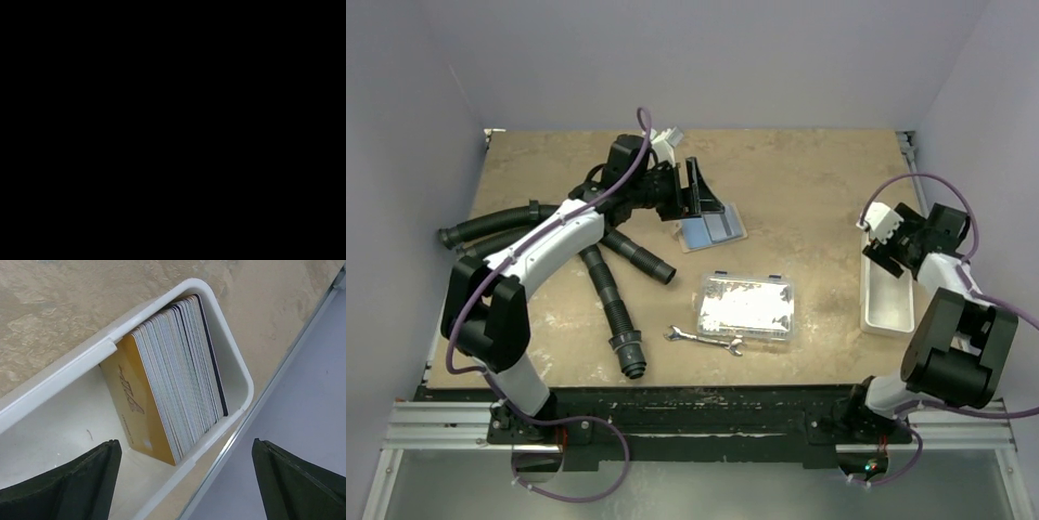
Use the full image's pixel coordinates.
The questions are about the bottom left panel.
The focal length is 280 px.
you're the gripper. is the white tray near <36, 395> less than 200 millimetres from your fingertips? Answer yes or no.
yes

